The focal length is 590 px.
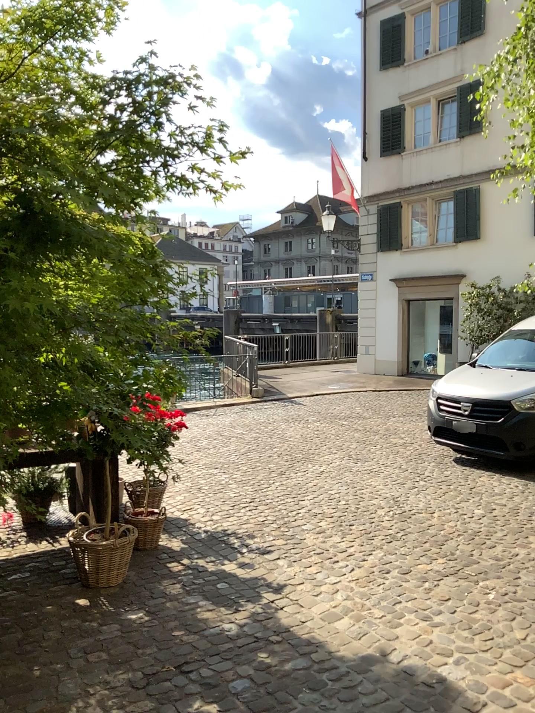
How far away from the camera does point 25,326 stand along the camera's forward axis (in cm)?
220

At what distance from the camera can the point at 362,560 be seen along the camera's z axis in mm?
3965

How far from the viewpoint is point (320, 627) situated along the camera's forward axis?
10.1 ft

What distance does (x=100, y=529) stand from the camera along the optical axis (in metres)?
3.98

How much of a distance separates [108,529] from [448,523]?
2545mm

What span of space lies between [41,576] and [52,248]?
8.56 feet

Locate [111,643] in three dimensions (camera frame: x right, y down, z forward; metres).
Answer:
(-0.77, 1.42, 2.91)

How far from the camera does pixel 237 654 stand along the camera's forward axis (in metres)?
2.79

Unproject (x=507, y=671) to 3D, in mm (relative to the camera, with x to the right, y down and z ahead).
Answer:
(1054, 1401, 2615)

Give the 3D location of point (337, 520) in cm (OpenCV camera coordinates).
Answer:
(56, 136, 483)

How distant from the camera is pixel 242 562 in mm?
4035

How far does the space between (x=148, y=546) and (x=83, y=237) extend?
294 centimetres

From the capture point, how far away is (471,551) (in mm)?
4043

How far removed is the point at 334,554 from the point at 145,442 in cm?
193

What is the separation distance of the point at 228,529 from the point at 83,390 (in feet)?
8.41

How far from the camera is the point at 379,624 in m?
3.07

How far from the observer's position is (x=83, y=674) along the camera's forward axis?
8.66 feet
